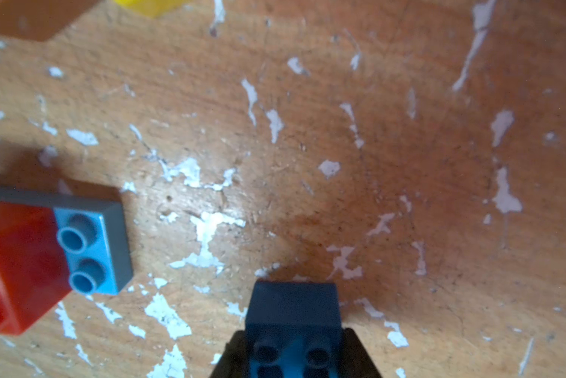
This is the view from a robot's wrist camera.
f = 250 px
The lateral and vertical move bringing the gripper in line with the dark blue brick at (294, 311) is 0 centimeters to the left and 2 centimeters up.
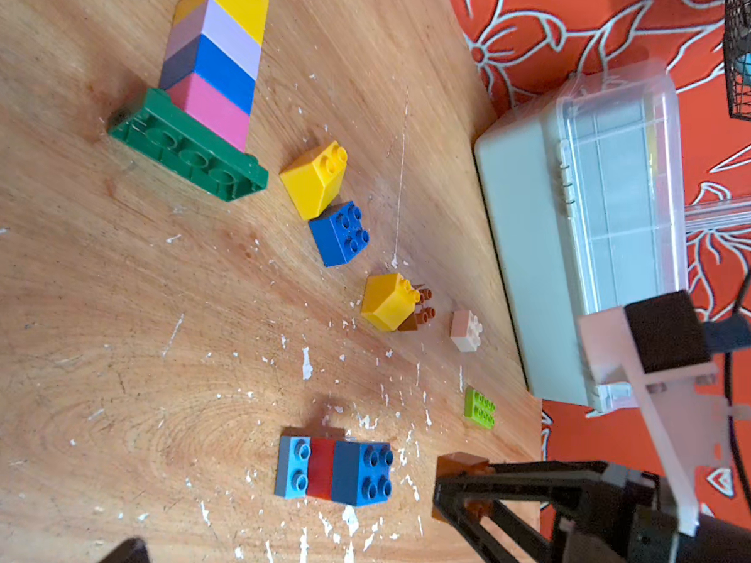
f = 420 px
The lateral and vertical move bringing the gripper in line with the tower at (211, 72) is 7 centimeters to the left and 9 centimeters up.
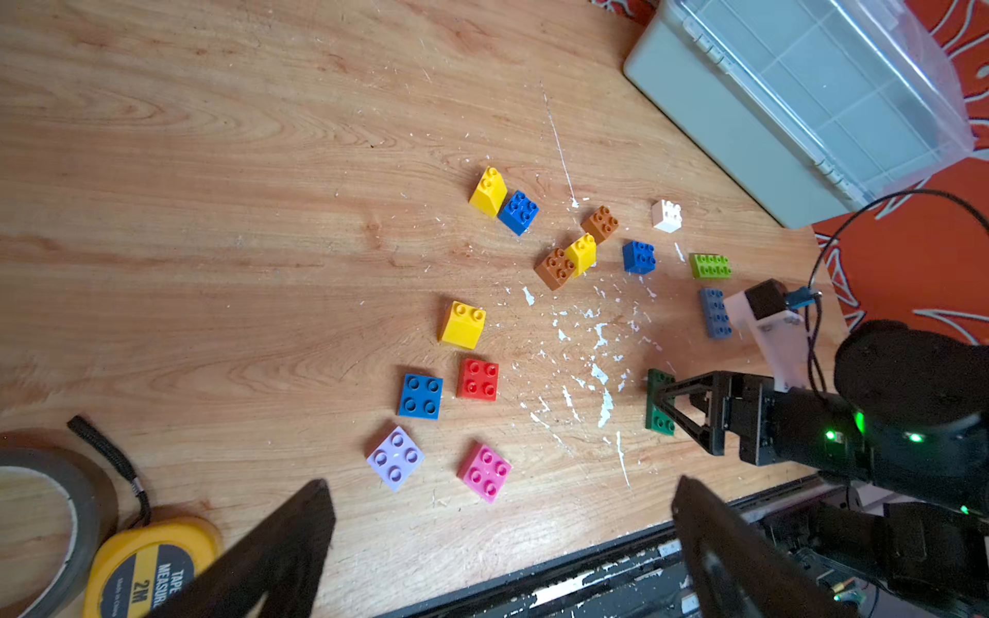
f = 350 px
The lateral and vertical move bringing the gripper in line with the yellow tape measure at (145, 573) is 20 centimeters to the left and 13 centimeters down.
